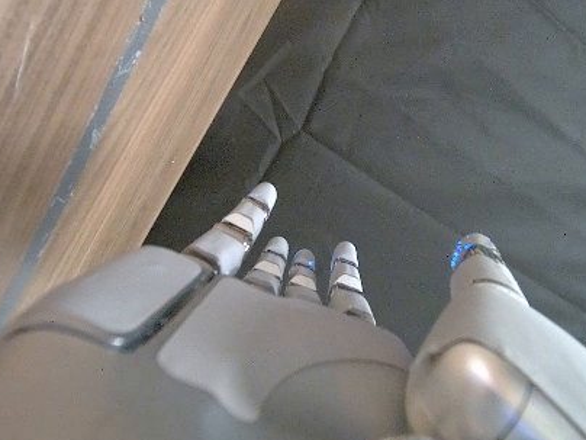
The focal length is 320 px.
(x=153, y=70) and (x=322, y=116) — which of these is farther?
(x=322, y=116)

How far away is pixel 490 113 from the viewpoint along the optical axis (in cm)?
44.4

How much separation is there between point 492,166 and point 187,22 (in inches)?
17.64

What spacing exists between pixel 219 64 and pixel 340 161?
208 mm

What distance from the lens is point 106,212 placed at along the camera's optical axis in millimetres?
312

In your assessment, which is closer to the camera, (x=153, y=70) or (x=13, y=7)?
(x=13, y=7)

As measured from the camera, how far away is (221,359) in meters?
0.062

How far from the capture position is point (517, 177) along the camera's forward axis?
0.470m

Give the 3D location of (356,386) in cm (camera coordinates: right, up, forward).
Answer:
(1.2, -2.9, 5.9)

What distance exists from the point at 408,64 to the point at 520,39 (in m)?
0.156

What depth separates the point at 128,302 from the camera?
6.7cm

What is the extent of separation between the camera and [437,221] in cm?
50.1

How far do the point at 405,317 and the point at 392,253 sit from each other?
0.121 meters

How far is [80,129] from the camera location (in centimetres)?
20.4

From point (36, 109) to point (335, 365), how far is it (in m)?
0.178

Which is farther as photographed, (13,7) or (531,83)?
(531,83)

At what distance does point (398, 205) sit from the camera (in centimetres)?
49.8

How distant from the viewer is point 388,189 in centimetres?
49.1

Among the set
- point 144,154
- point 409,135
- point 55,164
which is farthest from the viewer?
point 409,135

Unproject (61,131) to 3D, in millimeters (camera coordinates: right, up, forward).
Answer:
(-123, 44, 190)

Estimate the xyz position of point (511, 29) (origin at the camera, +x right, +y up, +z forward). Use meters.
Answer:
(0.298, 0.239, 0.408)

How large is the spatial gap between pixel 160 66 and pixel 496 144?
17.96 inches

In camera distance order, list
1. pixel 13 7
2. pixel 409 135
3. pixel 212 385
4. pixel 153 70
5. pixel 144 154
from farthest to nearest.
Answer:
pixel 409 135, pixel 144 154, pixel 153 70, pixel 13 7, pixel 212 385
